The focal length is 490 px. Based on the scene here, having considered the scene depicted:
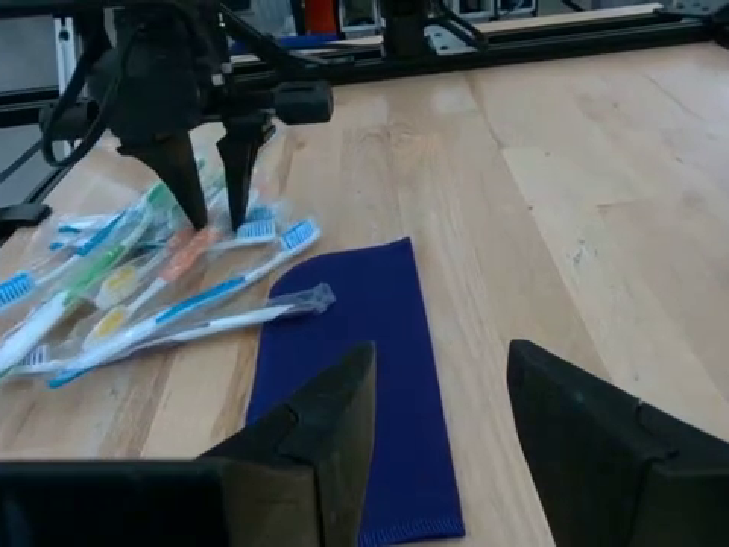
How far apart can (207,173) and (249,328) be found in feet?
0.67

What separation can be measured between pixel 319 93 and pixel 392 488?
9.08 inches

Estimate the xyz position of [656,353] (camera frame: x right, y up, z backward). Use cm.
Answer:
(15.0, -4.1, -24.3)

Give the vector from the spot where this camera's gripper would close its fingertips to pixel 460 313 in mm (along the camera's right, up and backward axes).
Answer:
(40, -4, -176)

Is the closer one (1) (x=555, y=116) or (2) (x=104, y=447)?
(2) (x=104, y=447)

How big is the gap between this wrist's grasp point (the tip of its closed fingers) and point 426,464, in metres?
0.13

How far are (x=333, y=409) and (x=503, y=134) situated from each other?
16.64 inches

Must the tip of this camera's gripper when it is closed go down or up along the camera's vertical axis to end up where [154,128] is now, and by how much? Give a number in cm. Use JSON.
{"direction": "up", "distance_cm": 10.3}

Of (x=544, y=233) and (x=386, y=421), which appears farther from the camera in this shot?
(x=544, y=233)

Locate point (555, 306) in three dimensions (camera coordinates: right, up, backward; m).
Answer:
(0.110, -0.019, -0.278)

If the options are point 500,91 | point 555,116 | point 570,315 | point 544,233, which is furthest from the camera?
point 500,91

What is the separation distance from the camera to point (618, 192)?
13.91 inches

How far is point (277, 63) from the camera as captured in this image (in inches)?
22.93

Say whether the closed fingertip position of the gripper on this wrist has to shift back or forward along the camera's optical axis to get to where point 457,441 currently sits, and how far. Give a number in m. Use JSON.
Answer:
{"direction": "forward", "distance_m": 0.115}

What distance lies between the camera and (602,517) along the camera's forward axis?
66 mm

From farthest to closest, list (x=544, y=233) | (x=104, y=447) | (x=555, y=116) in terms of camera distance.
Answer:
1. (x=555, y=116)
2. (x=544, y=233)
3. (x=104, y=447)

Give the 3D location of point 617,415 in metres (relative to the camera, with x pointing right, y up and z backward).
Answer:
(0.036, -0.020, -0.067)

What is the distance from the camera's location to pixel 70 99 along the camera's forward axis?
0.32 meters

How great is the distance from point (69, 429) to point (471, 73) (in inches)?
20.55

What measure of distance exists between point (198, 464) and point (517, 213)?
0.34 metres

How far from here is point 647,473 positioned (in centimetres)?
5.5

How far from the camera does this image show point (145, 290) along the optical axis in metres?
0.33

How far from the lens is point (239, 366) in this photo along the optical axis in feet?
0.91

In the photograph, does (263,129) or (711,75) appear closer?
(263,129)

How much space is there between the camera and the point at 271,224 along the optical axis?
0.37m

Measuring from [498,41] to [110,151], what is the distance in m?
0.47

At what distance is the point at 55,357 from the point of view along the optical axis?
292 mm
